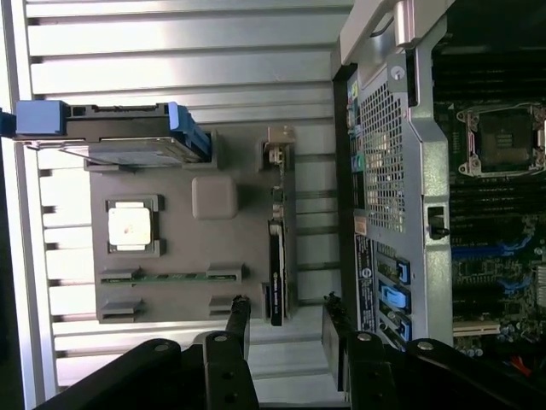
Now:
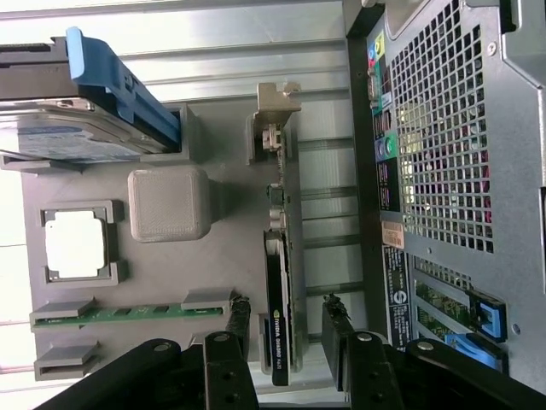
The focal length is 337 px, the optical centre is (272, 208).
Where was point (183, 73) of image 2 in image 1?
[211, 102]
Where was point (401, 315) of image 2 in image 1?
[367, 286]
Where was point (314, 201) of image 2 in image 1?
[306, 200]
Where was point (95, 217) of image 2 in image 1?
[144, 206]
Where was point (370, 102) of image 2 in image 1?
[348, 129]
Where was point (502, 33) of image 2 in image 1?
[409, 107]
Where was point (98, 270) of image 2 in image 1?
[146, 245]
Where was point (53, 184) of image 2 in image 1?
[114, 181]
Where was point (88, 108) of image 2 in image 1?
[171, 141]
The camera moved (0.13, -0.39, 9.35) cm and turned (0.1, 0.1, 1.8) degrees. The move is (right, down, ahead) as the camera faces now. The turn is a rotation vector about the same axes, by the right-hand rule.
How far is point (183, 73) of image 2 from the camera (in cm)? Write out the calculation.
Same point in image 1: (211, 102)
Lens distortion: small
Without the rotation = (211, 102) rotated by (-0.1, -0.1, -1.8) degrees = (207, 105)
Disparity in y = 105 − 73 = 32 px
Pixels from centre = 105 − 208 = -103 px
Depth = (focal length × move down − pixels from centre × move ahead) / disparity = (337 × (-0.39) − (-103) × 9.35) / 32 = (-131.43 − (-963.05)) / 32 = 831.62 / 32 = 26.0 cm
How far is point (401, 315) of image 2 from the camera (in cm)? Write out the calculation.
Same point in image 1: (367, 286)
Lens distortion: small
Without the rotation = (367, 286) rotated by (-0.1, -0.1, -1.8) degrees = (369, 284)
Disparity in x = 369 − 401 = -32 px
Pixels from centre = 369 − 272 = 97 px
Depth = (focal length × move right − pixels from centre × move ahead) / disparity = (337 × 0.13 − 97 × 9.35) / (-32) = (43.81 − 906.95) / (-32) = -863.14 / (-32) = 27.0 cm
